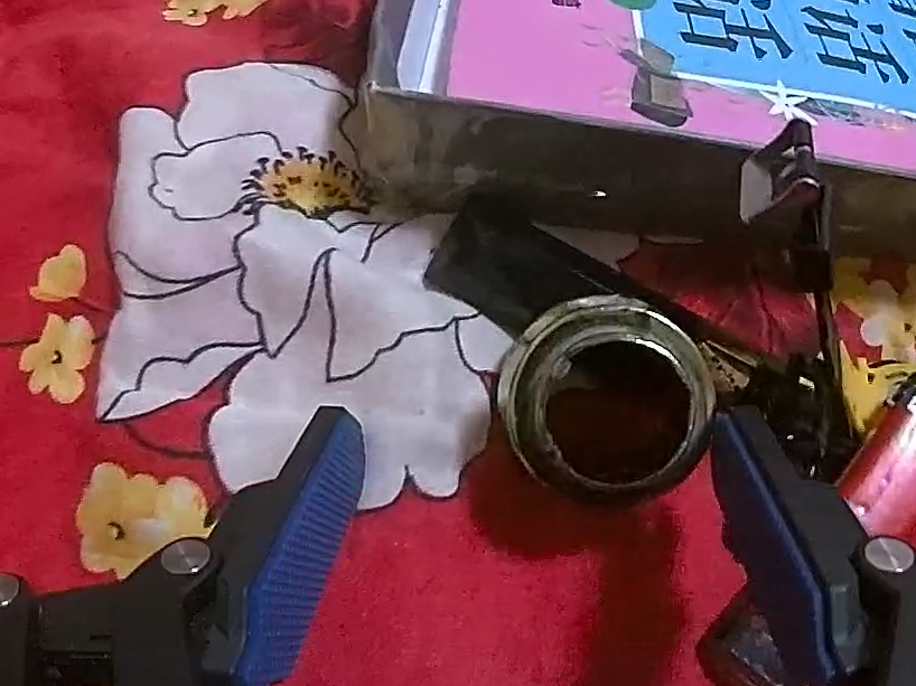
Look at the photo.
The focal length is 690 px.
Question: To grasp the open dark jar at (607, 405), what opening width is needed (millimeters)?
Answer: About 41mm.

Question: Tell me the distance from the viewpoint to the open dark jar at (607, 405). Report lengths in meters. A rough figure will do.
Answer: About 0.14m.

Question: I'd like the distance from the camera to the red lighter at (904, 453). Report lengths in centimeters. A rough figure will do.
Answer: About 13cm.

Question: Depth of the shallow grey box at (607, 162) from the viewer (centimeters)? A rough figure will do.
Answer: About 15cm.

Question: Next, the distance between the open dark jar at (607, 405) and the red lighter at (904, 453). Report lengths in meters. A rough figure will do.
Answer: About 0.07m.

